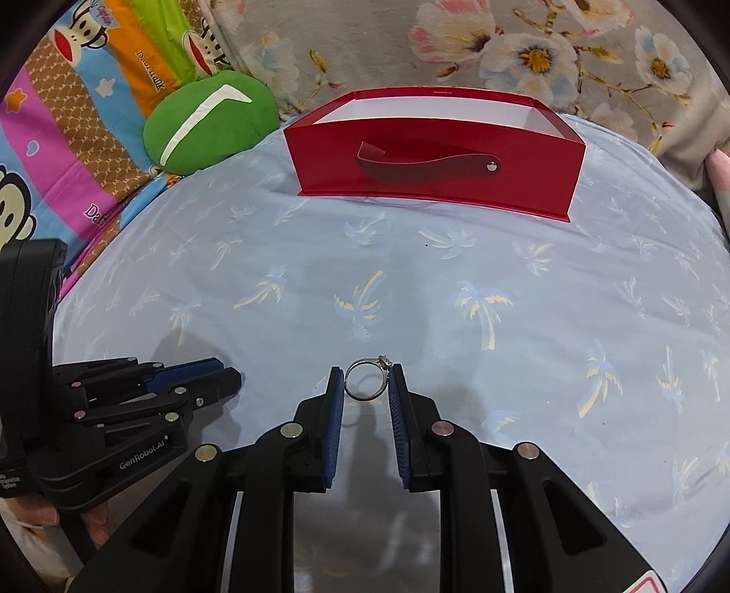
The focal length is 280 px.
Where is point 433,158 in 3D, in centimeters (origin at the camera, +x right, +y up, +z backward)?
(6.7, 14.9, -25.0)

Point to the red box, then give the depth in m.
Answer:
(434, 151), 0.244 m

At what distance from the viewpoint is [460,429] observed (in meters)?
0.07

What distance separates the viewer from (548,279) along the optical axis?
19.5 centimetres

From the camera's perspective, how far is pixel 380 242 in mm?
247

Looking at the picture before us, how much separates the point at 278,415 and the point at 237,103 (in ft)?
2.38

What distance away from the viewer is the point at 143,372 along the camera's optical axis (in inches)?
5.34

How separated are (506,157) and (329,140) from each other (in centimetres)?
18.3

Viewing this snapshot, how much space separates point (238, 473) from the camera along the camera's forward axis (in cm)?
6.0

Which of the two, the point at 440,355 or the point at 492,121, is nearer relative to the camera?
the point at 440,355

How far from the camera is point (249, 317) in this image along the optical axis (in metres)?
0.21

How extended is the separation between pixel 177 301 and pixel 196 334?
0.06m

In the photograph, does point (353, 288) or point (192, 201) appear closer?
point (353, 288)

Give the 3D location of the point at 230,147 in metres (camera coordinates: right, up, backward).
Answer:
(-0.333, 0.390, -0.553)

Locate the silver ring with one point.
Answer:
(366, 381)

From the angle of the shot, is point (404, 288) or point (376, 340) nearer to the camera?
point (376, 340)

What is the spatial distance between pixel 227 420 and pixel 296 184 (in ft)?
1.03

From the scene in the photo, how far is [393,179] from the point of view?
253 mm

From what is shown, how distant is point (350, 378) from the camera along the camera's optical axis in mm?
169
